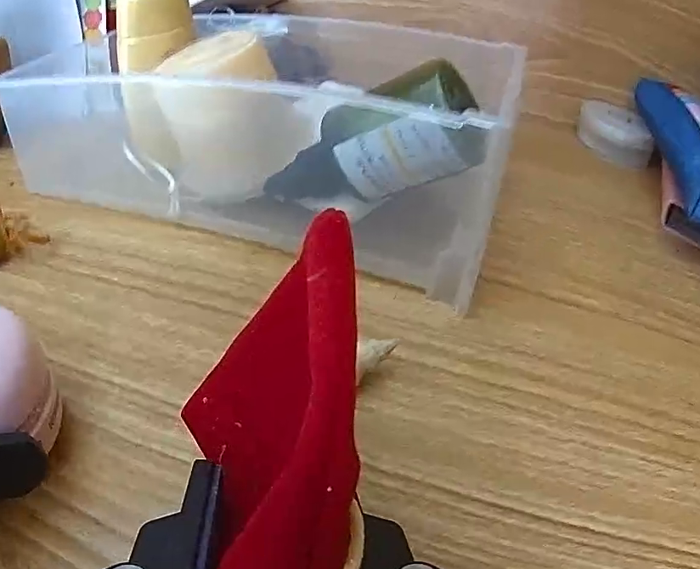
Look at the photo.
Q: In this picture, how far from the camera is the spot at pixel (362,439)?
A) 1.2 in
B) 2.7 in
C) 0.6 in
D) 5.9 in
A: D
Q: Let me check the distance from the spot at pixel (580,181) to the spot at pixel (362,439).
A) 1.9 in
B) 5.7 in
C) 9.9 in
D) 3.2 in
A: C
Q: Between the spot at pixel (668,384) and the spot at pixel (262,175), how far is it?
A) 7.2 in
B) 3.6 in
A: A
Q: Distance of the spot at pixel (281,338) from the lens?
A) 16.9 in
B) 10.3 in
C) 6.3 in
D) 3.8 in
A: D
